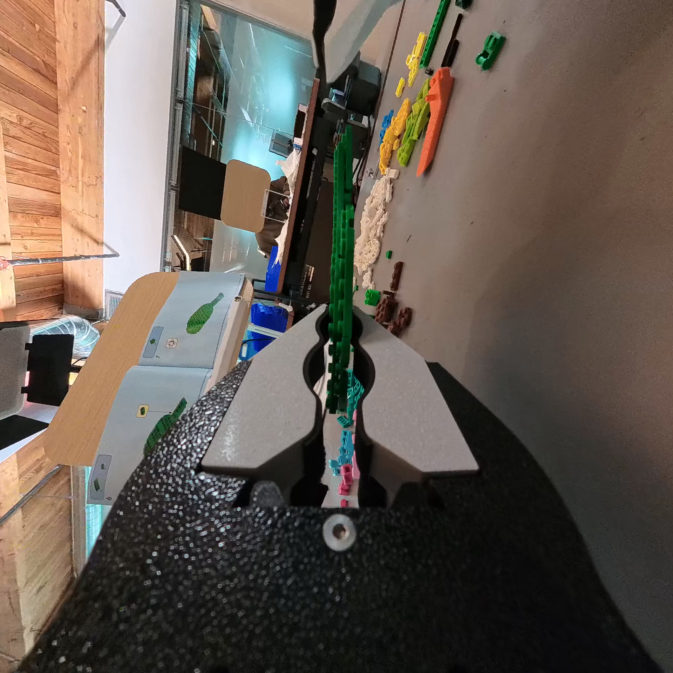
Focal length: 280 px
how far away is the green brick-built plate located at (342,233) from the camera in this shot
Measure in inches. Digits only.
4.6
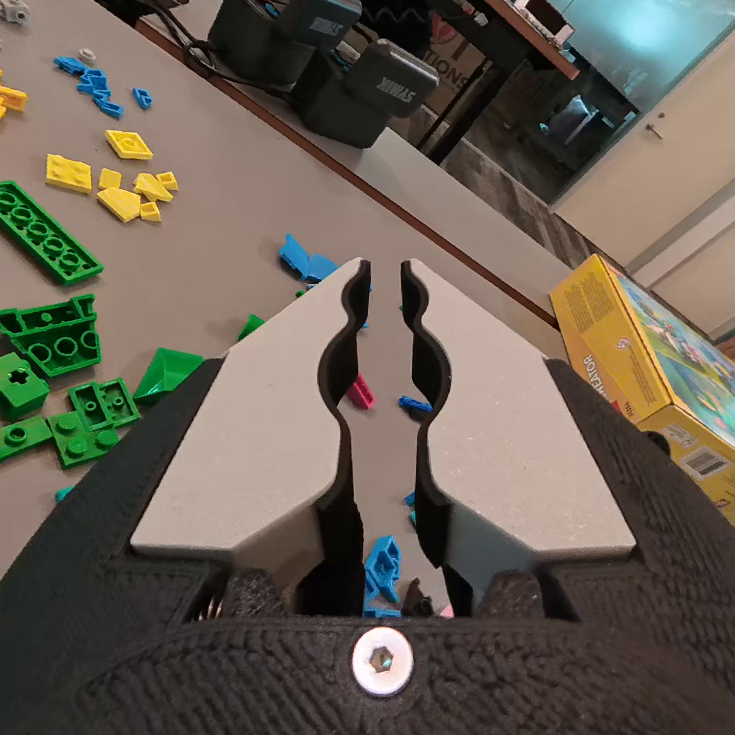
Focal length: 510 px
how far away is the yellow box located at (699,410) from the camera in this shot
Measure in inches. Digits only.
13.4
